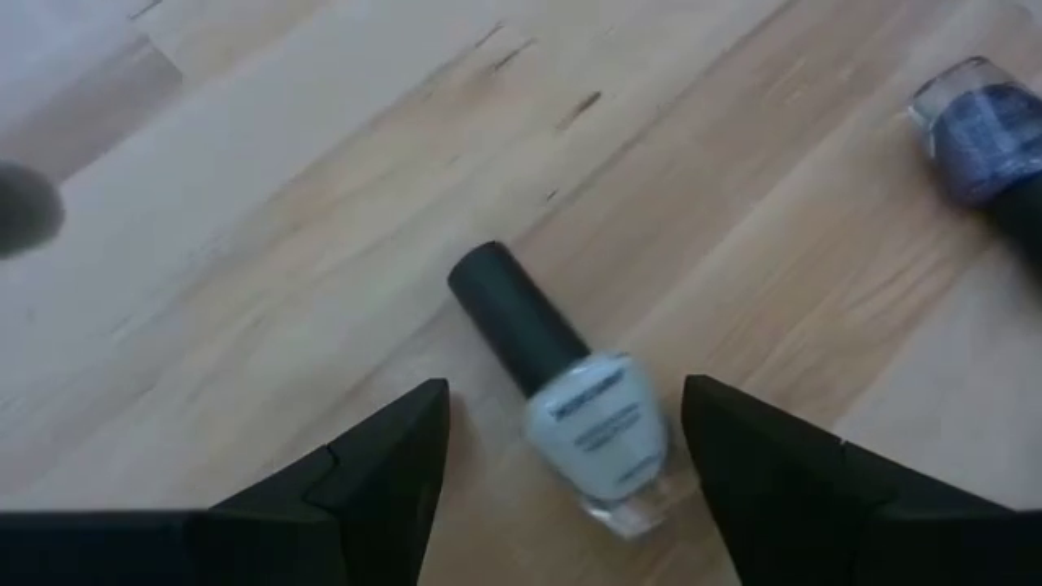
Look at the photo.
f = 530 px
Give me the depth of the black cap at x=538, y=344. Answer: Close to 10.7 centimeters.
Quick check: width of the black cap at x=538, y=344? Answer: Looks like 1.6 centimeters.
